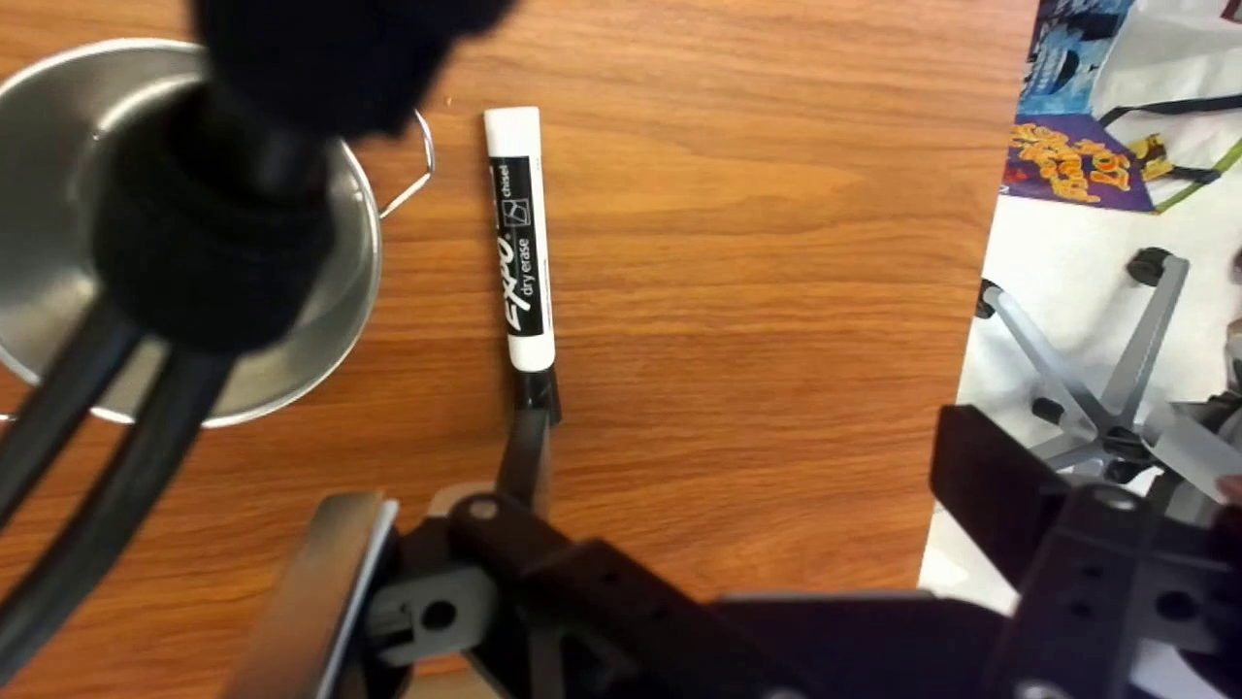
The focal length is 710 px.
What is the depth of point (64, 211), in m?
0.201
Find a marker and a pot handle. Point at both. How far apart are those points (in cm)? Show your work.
Marker: pixel (515, 147), depth ~ 23.3 cm
Pot handle: pixel (429, 144), depth ~ 24.0 cm
Difference in the image plane ~ 3.0 cm
Depth difference = 24.0 - 23.3 = 0.7 cm
Total distance = sqrt(difference in the image plane**2 + depth difference**2) = sqrt(3.0**2 + 0.7**2) = 3.1 cm
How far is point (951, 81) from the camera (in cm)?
28.8
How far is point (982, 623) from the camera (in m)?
0.088
